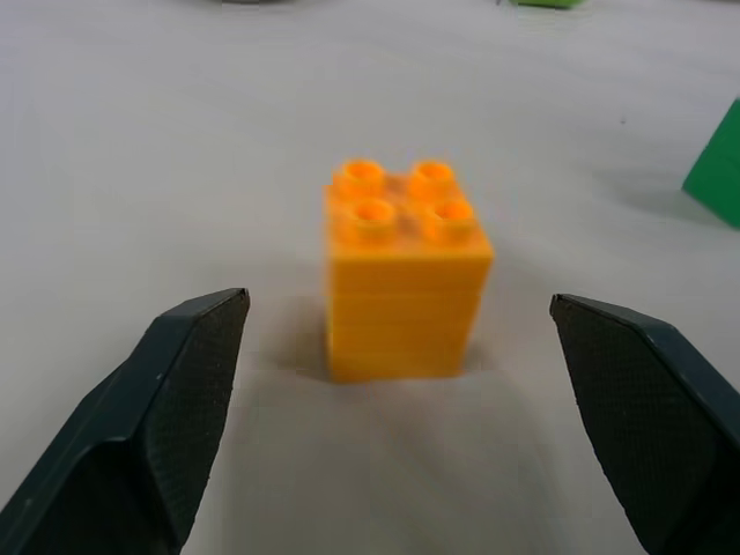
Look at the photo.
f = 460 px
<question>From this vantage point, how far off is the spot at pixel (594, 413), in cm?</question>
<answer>Depth: 8.3 cm.</answer>
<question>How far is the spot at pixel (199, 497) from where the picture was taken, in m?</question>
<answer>The depth is 0.070 m.</answer>
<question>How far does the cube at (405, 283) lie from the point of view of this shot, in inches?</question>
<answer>About 3.7 in from the camera.</answer>
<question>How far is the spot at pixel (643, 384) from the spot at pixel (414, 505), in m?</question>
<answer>About 0.048 m, straight-line.</answer>
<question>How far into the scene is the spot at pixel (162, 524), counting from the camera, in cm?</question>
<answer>6.2 cm or so.</answer>
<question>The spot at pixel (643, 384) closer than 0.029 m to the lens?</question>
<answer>no</answer>
